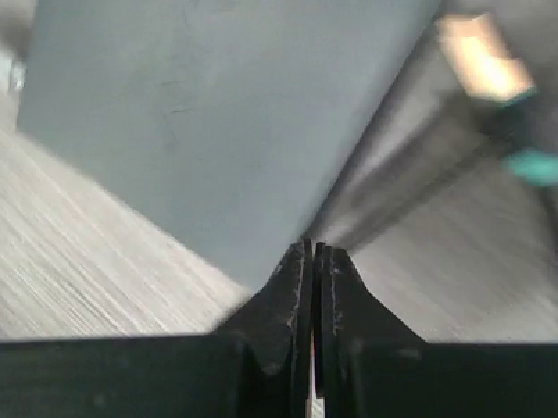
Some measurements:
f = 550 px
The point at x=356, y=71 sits thirteen centimetres from the camera.
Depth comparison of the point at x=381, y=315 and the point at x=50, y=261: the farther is the point at x=50, y=261.
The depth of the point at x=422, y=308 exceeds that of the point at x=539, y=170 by three centimetres.
